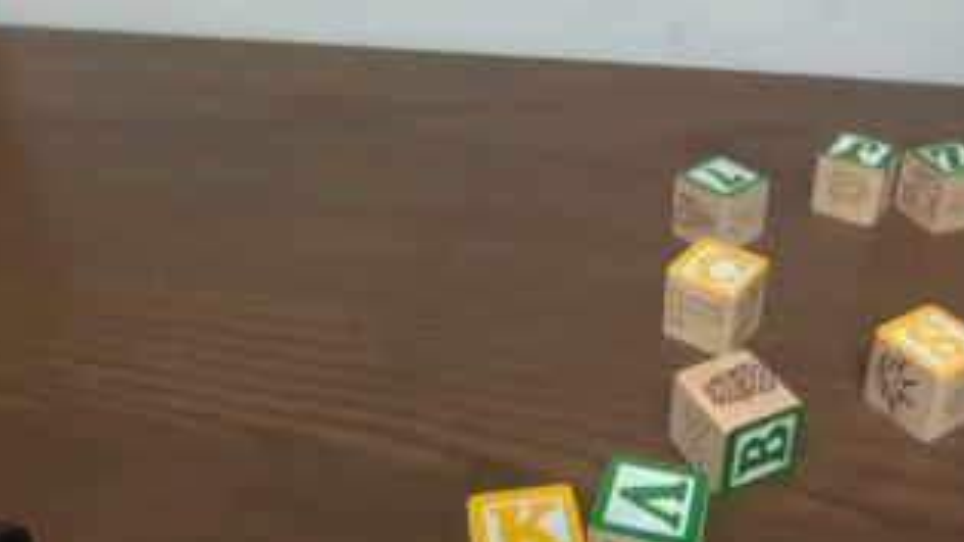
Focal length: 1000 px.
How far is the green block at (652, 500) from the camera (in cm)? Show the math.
Real size ≈ 3.1 cm
Endpoints: (596, 488), (704, 512)
Size in the image = √((704 - 596)² + (512 - 488)²) = 111 px
Distance = focal length × real size / size in the image = 1000 × 3.1 / 111 = 27.9 cm
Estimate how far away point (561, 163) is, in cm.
51.2
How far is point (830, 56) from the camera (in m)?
0.59
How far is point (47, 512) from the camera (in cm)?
32.0
